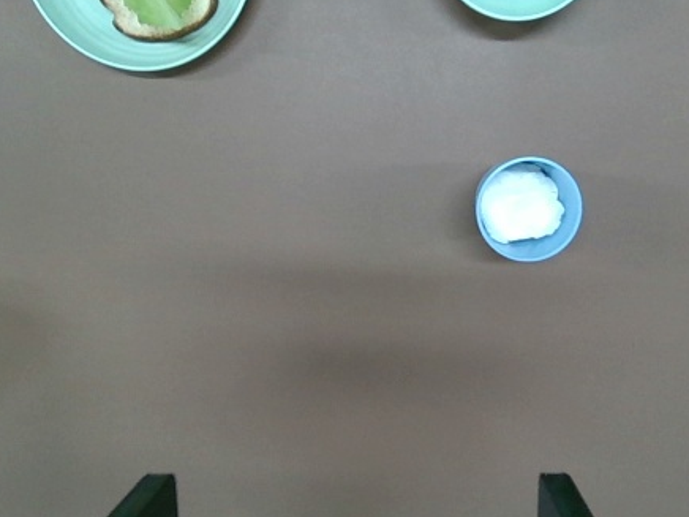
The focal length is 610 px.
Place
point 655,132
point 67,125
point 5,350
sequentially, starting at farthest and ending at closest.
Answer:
1. point 5,350
2. point 67,125
3. point 655,132

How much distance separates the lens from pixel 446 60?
1.748ft

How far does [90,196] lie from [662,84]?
531 millimetres

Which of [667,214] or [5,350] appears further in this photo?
[5,350]

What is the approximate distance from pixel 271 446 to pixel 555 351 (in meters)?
0.30

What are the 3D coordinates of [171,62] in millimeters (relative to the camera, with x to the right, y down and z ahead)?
(-149, -170, 544)

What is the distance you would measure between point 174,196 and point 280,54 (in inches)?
6.43

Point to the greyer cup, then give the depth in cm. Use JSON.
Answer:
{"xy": [528, 209], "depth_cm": 52.4}

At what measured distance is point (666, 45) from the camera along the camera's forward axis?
508mm

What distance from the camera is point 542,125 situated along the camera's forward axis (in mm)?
534

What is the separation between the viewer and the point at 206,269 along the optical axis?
59.4 cm

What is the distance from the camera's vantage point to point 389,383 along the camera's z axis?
596 millimetres

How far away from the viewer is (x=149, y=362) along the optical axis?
620 millimetres

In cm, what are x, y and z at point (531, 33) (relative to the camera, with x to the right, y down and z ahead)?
(16.4, -19.6, 52.0)

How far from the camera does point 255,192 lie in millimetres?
575

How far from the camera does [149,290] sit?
1.985 ft

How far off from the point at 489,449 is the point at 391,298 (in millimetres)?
183

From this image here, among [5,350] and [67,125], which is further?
[5,350]
